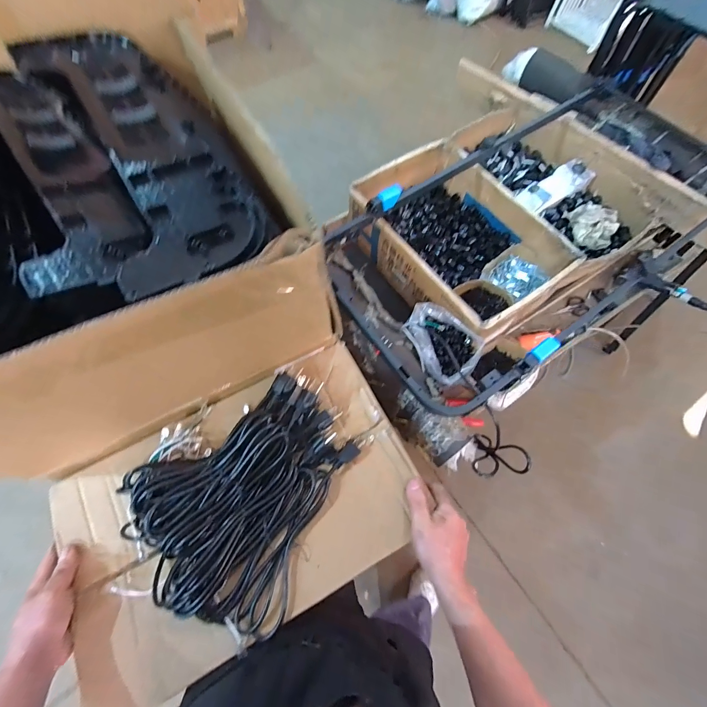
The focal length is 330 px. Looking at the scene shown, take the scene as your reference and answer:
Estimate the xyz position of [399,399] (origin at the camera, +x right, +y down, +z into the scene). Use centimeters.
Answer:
(9.1, 9.1, 65.5)

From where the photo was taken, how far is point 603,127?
1.005m

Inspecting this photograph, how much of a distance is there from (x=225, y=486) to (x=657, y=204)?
1259 millimetres

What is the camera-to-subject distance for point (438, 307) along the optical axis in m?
0.745

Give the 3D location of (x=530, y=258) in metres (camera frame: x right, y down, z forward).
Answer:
(0.486, -0.261, 0.916)

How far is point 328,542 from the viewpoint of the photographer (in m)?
0.513

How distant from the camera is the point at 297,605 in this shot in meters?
0.470

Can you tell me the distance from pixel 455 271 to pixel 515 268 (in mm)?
167

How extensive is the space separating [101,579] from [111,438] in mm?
204

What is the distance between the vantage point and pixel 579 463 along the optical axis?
4.579 ft

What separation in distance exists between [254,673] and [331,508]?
0.687 ft

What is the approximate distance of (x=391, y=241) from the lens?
82.9cm

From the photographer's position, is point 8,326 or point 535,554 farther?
point 535,554

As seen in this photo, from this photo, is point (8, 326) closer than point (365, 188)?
Yes

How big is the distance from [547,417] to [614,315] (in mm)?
563

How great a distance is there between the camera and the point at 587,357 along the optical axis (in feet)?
5.126

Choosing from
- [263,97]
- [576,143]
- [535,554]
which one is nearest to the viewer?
[576,143]

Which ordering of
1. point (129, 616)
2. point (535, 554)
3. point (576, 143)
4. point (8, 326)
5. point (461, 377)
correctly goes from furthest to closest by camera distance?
point (535, 554), point (576, 143), point (461, 377), point (129, 616), point (8, 326)

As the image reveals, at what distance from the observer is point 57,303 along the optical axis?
0.365 meters

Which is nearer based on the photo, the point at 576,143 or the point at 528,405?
the point at 576,143

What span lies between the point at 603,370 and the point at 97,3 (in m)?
1.932

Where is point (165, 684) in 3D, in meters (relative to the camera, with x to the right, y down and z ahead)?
(-0.254, 0.445, 0.449)

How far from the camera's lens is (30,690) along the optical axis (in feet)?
1.262
